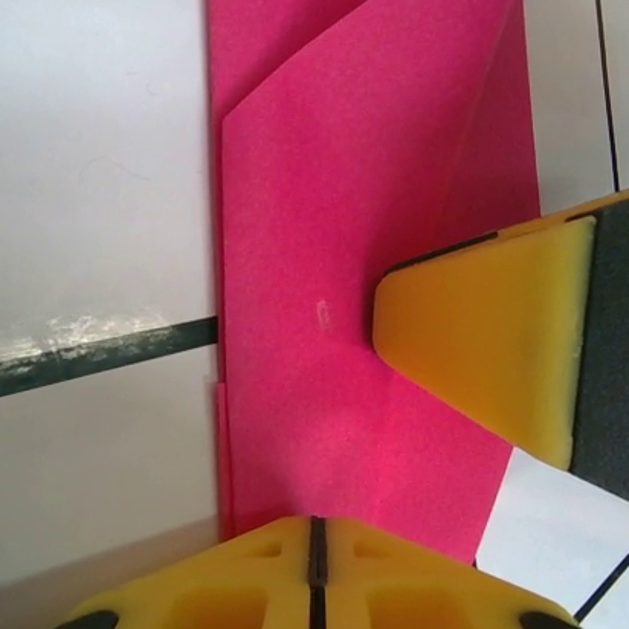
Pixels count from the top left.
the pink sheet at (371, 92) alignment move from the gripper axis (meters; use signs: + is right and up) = [0.009, 0.062]
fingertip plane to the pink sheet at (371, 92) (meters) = 0.047
